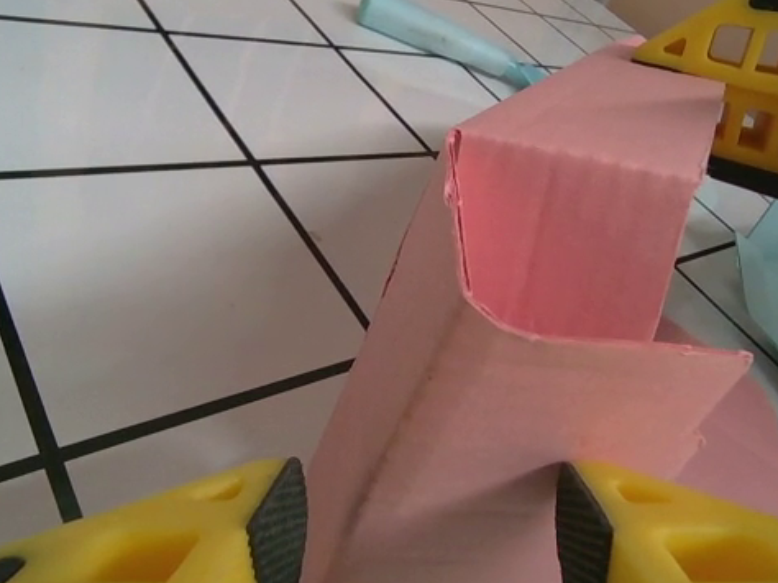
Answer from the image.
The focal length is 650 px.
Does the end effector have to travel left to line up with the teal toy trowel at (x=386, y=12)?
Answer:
Yep
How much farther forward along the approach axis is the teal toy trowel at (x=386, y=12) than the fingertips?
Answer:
Approx. 359mm.
